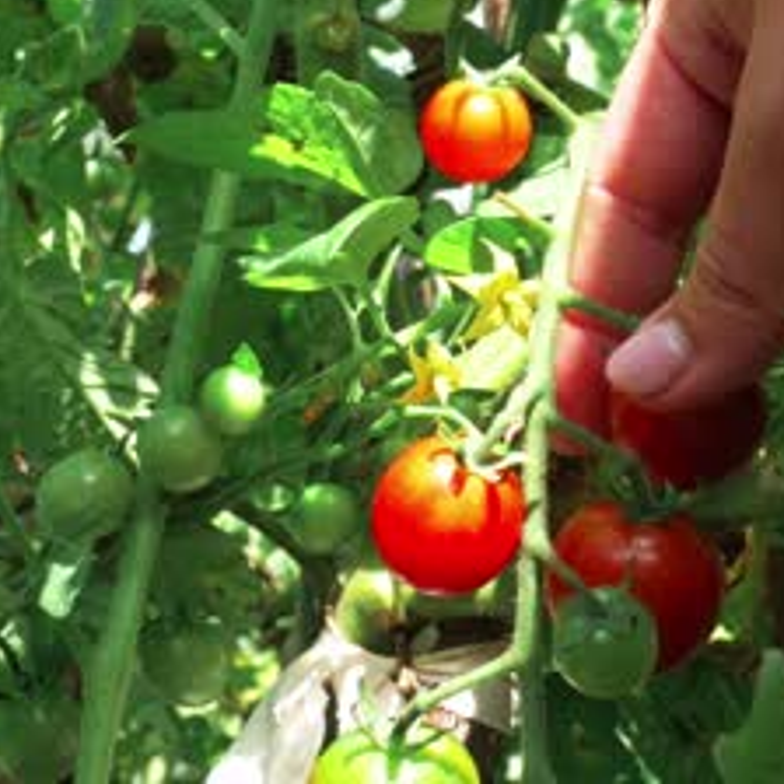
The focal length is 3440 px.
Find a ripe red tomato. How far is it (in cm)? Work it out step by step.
Pixel: (645, 572)
Endpoints: (565, 523), (715, 617)
Apparent size = √((715 − 565)² + (617 − 523)²) = 177 px
Actual size ≈ 3.1 cm
Distance from the camera = focal length × actual size ÷ apparent size = 3440 × 3.1 ÷ 177 = 60.2 cm
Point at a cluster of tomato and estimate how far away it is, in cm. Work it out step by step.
Pixel: (596, 547)
Endpoints: (376, 540), (712, 544)
Apparent size = √((712 − 376)² + (544 − 540)²) = 336 px
Actual size ≈ 5.8 cm
Distance from the camera = focal length × actual size ÷ apparent size = 3440 × 5.8 ÷ 336 = 59.4 cm
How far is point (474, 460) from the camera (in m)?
0.597
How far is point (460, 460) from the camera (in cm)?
60.5
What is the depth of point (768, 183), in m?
0.599
